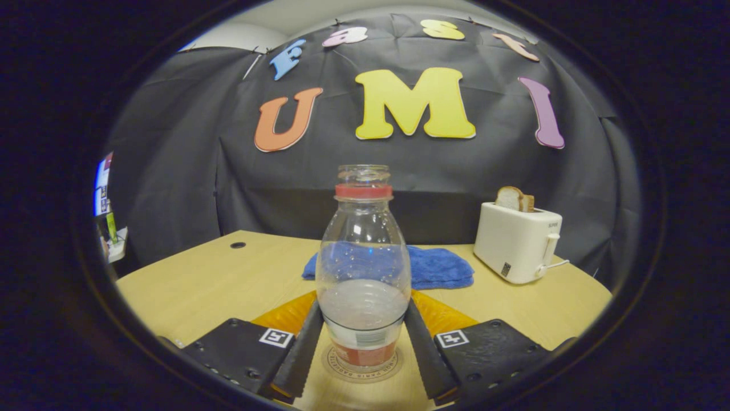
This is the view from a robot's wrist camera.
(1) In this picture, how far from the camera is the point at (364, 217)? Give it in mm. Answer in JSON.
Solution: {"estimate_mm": 99}
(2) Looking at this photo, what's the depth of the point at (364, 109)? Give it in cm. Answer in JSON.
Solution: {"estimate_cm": 50.6}
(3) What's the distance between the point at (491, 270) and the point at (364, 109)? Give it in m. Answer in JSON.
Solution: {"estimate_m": 0.633}
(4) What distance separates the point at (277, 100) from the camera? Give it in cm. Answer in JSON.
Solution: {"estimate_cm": 62.3}
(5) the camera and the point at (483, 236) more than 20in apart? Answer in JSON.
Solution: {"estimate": false}
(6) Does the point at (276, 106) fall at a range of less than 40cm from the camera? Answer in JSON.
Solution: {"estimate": false}
